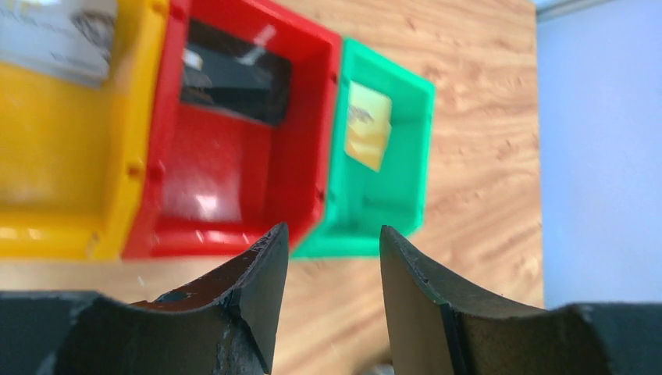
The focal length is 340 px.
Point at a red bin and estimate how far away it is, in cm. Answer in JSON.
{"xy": [237, 171], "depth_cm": 28.7}
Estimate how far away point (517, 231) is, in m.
0.649
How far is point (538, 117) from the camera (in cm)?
68.8
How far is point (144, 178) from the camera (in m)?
0.177
